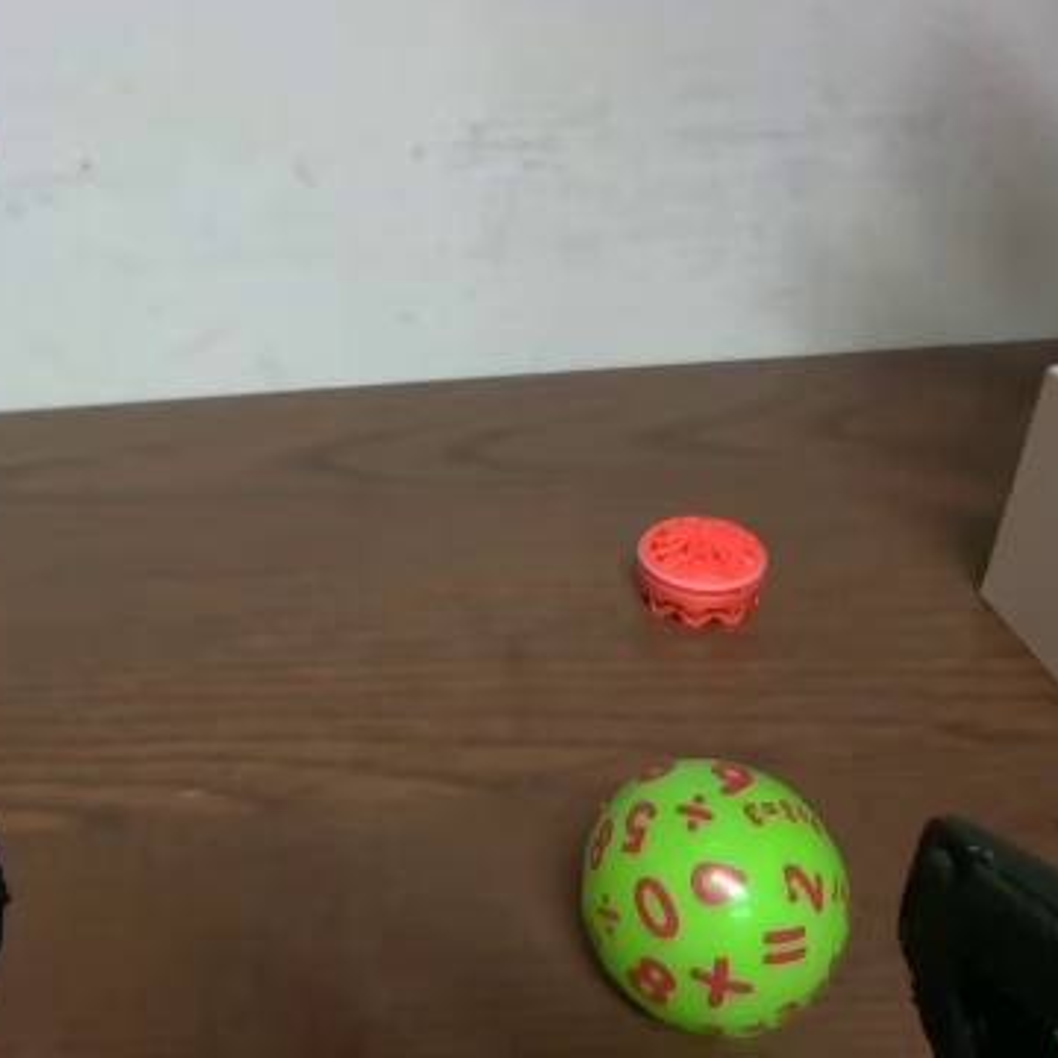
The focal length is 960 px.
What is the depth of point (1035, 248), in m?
0.588
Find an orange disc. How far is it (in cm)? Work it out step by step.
Location: (700, 553)
Edges: (639, 570), (765, 570)
Apparent size = 765 - 639 = 126 px
Physical size ≈ 5.0 cm
Distance from the camera = focal length × physical size / apparent size = 960 × 5.0 / 126 = 38.1 cm
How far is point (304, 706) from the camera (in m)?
0.359
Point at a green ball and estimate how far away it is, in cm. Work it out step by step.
Location: (712, 856)
Edges: (583, 897), (847, 897)
Apparent size = 847 - 583 = 264 px
Physical size ≈ 6.1 cm
Distance from the camera = focal length × physical size / apparent size = 960 × 6.1 / 264 = 22.2 cm
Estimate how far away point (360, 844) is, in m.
0.302
